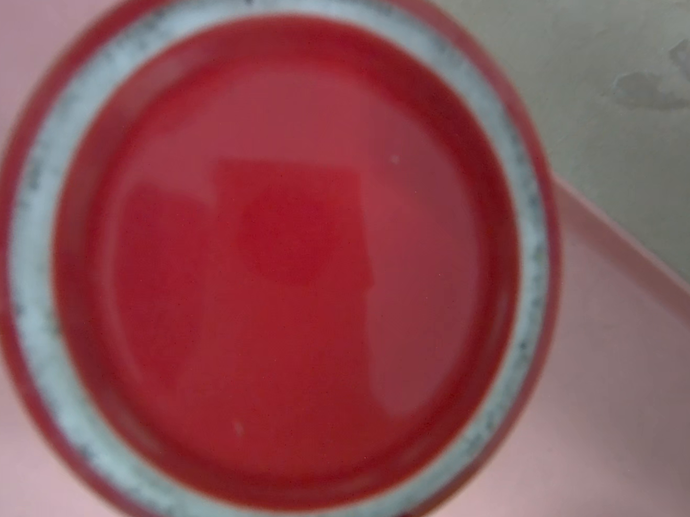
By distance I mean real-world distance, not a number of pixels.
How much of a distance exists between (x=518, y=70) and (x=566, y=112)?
0.082ft

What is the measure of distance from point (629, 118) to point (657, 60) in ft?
0.08

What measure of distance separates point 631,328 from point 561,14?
0.12 meters

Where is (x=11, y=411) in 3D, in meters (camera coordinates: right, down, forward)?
(-0.125, 0.053, 0.125)

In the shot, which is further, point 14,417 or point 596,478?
point 596,478

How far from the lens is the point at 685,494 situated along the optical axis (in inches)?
6.19

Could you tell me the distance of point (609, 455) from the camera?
0.500 ft

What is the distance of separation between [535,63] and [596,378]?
0.399 ft

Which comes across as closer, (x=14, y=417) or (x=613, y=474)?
(x=14, y=417)

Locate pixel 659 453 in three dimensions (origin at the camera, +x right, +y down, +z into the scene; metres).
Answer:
(0.133, 0.077, 0.155)

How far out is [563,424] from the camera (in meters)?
0.15

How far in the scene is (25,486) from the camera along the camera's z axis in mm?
127

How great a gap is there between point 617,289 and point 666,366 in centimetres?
3.9

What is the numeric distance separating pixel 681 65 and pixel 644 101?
0.02m

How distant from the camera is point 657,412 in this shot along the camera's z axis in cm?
15.4

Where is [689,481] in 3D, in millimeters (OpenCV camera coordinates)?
(148, 90, 157)

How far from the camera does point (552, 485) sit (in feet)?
0.49

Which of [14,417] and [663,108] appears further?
[663,108]

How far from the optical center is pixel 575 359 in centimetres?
14.8

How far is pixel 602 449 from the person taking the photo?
0.15 metres

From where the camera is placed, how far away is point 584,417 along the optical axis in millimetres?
150
